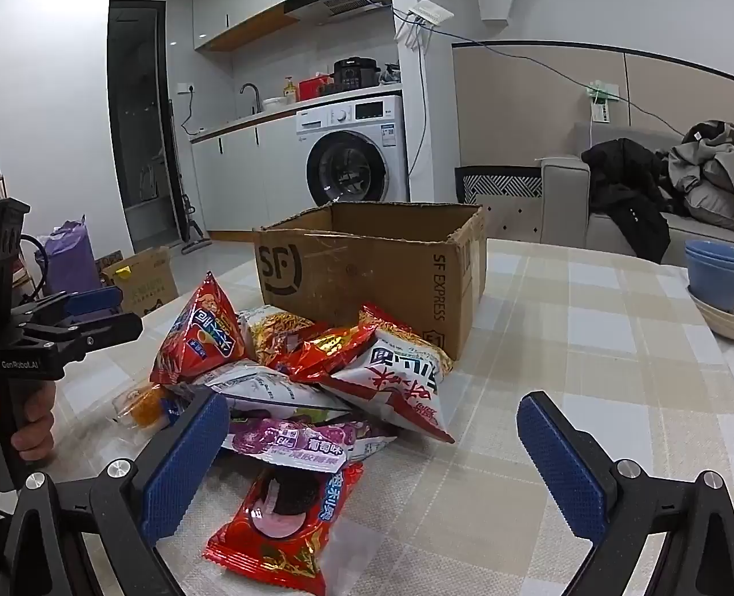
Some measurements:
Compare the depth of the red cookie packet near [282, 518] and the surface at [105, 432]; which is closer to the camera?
the red cookie packet near [282, 518]

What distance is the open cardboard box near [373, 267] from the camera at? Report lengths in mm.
279 millimetres

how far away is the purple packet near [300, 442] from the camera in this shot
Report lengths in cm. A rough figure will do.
16 centimetres

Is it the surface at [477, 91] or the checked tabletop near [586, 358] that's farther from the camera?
the surface at [477, 91]

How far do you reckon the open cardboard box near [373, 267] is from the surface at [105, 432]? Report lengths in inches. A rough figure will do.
11 inches

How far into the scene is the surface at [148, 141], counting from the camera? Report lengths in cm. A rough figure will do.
301 centimetres

